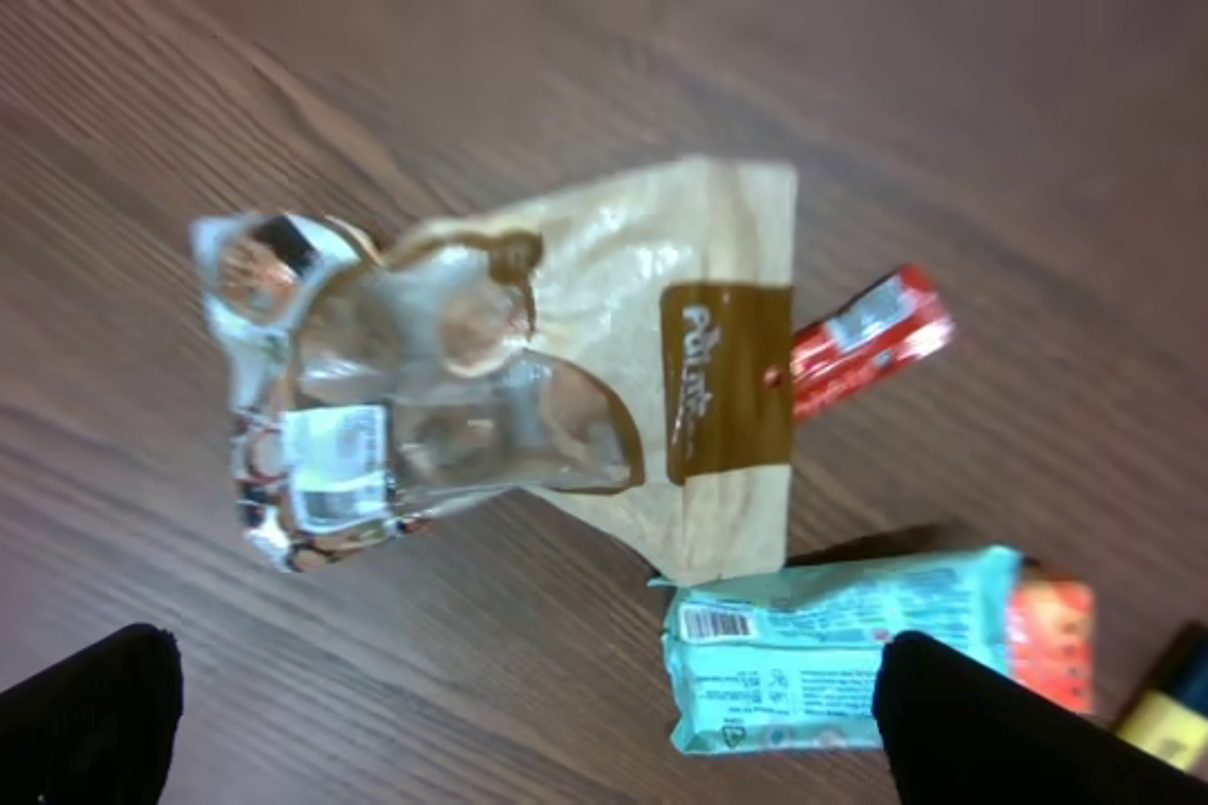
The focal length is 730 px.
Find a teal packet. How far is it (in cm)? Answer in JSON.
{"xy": [842, 651], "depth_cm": 27.0}
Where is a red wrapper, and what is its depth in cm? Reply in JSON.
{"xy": [864, 345], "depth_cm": 27.8}
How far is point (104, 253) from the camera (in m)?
0.291
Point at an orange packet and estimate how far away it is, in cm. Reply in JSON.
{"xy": [1052, 627], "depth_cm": 27.4}
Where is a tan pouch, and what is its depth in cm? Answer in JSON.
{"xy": [685, 381], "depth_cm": 25.1}
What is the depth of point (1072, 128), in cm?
27.6
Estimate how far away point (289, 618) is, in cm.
31.0
